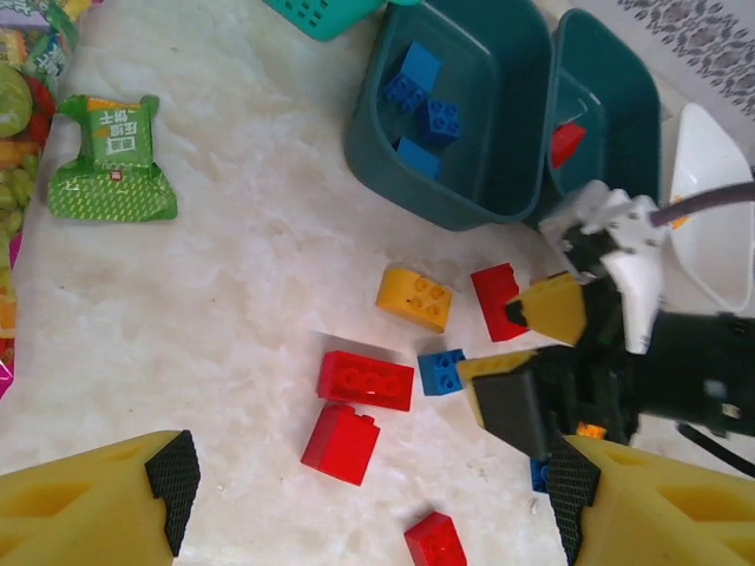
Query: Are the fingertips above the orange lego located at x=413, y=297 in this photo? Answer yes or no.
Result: No
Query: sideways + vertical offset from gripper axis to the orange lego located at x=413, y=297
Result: Right: 31 mm, down: 91 mm
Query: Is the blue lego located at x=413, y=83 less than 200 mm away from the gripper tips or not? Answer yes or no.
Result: No
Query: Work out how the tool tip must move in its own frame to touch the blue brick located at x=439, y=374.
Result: Right: 50 mm, down: 142 mm, forward: 218 mm
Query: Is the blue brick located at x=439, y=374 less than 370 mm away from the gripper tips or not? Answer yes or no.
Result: Yes
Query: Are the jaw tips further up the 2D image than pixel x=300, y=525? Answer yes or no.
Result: Yes
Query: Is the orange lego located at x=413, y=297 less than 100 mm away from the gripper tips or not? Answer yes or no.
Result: No
